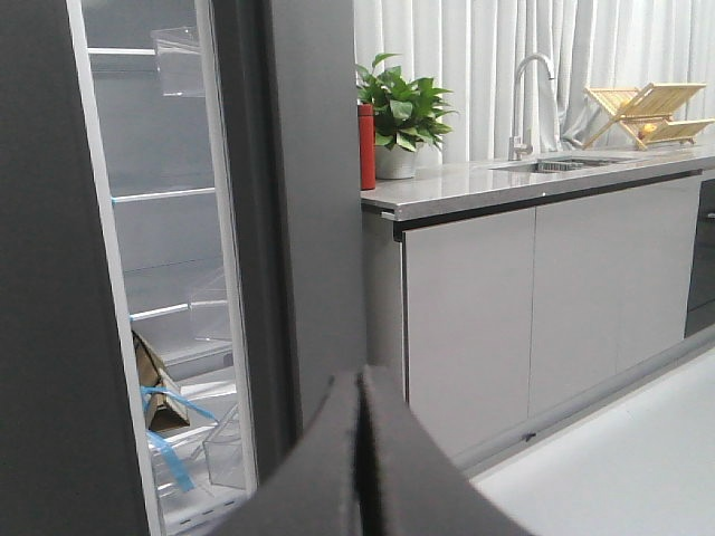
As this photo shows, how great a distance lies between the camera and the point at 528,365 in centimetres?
166.3

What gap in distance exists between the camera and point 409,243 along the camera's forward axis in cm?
132.8

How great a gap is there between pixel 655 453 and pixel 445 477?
1705mm

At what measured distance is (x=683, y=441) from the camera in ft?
5.065

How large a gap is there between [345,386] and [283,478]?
31mm

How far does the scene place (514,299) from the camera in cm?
157.9

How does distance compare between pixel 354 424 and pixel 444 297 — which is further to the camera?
pixel 444 297

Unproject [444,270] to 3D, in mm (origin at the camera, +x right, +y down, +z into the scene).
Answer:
(231, 40, 1408)

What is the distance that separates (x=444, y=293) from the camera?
1.415 meters

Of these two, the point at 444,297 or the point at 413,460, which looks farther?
the point at 444,297

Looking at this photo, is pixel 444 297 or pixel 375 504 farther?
pixel 444 297

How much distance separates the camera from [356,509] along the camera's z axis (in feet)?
0.223

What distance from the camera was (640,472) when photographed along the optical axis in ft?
4.670

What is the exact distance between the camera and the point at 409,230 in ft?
4.276

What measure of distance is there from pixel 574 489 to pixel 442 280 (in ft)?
1.978

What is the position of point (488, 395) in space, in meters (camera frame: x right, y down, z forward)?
(0.382, 0.399, 1.563)

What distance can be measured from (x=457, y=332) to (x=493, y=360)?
0.178m

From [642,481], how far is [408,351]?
67.7 centimetres

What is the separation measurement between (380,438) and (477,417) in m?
1.561

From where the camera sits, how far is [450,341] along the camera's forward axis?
1.441m

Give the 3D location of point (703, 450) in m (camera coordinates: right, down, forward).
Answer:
(0.949, 0.531, 1.505)
